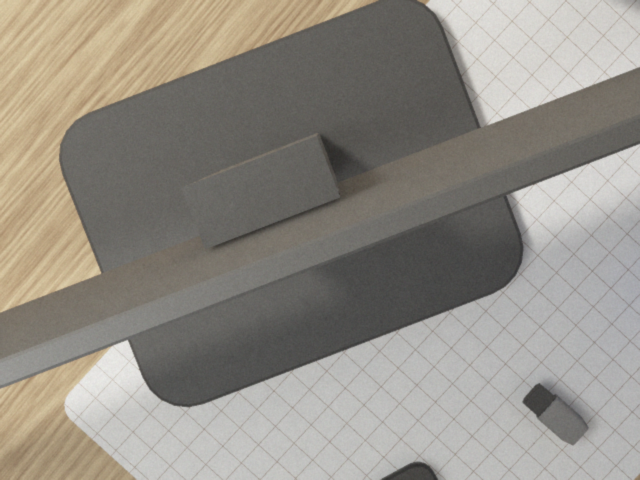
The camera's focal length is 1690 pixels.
Distance from camera: which is greater, the surface at x=562, y=163 or the surface at x=464, y=125?
A: the surface at x=562, y=163
B: the surface at x=464, y=125
B
the depth at the plug at x=555, y=414?
A: 913 mm
B: 528 mm
C: 2732 mm
D: 1580 mm
A
Can you tell how far the surface at x=498, y=206 is from the camera?
A: 910 mm
B: 1941 mm
A
What is the distance between the monitor at x=364, y=121 and the plug at x=555, y=414, measured point to point?
A: 306 mm
B: 189 mm
B
